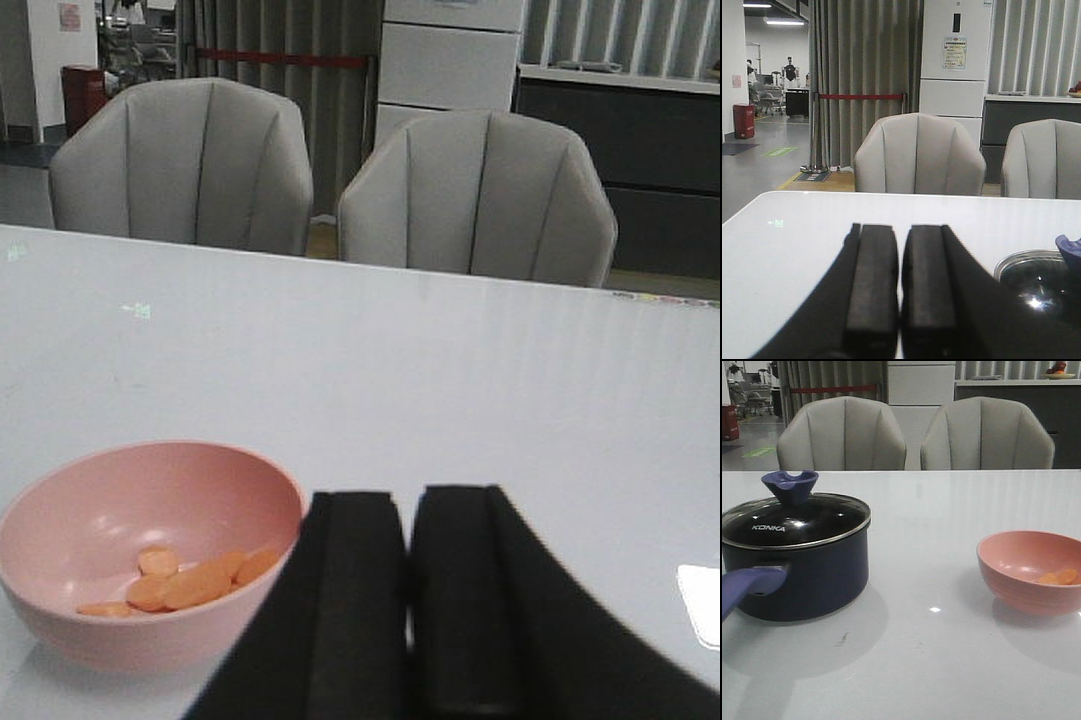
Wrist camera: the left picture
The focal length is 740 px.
Q: what is distance between the bowl at [141, 546] and the spot at pixel [200, 300]
(in centimetres)
A: 41.3 cm
Q: Which object, the bowl at [141, 546] or the spot at pixel [609, 381], has more distance to the camera?
A: the spot at pixel [609, 381]
Q: Does the spot at pixel [481, 161] fall at a range of less than 300 cm from the camera?
A: yes
Q: Distance of the spot at pixel [676, 304] from the lens in centimetres?
A: 86.0 cm
Q: How far from the spot at pixel [481, 161] is the spot at pixel [676, 304] in centimetres?
A: 58.1 cm
Q: Can you tell how far the spot at pixel [176, 153] is from the camera in centimetres?
A: 141.4 cm
